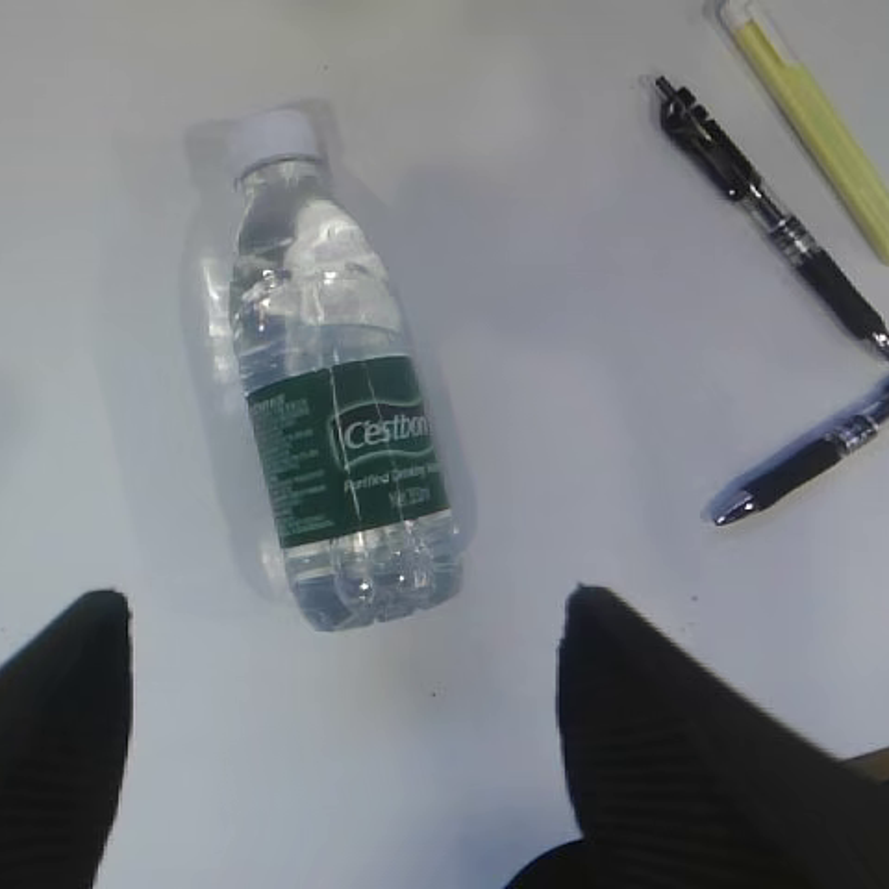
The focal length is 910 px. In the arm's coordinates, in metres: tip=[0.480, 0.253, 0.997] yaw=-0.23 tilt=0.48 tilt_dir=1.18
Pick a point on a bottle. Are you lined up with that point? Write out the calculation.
Bottle: at (336, 406)
Going straight down, the gripper lands at: (292, 568)
Error right in the image ≈ 0.011 m
Error up in the image ≈ 0.052 m
Image right, in the arm's axes = (cos(yaw), sin(yaw)) = (cos(-0.23), sin(-0.23)) = (0.974, -0.228)
Image up, in the arm's axes = (-sin(yaw), cos(yaw)) = (0.228, 0.974)
Move = error right * image right + error up * image up = 0.011 * (0.974, -0.228) + 0.052 * (0.228, 0.974) = (0.023, 0.048) m
Goal = tip + move = (0.480, 0.253) + (0.023, 0.048) = (0.503, 0.301) m
Distance to move = sqrt(0.023^2 + 0.048^2) = 0.053 m
Lined up (within 0.02 m)? 0.053 >= 0.02, so no
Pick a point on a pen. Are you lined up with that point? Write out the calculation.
Pen: at (693, 130)
Going straight down, the gripper lands at: (292, 568)
Error right in the image ≈ 0.155 m
Error up in the image ≈ 0.170 m
Image right, in the arm's axes = (cos(yaw), sin(yaw)) = (cos(-0.23), sin(-0.23)) = (0.974, -0.228)
Image up, in the arm's axes = (-sin(yaw), cos(yaw)) = (0.228, 0.974)
Move = error right * image right + error up * image up = 0.155 * (0.974, -0.228) + 0.170 * (0.228, 0.974) = (0.190, 0.130) m
Goal = tip + move = (0.480, 0.253) + (0.190, 0.130) = (0.670, 0.383) m
Distance to move = sqrt(0.190^2 + 0.130^2) = 0.230 m
Lined up (within 0.02 m)? 0.230 >= 0.02, so no
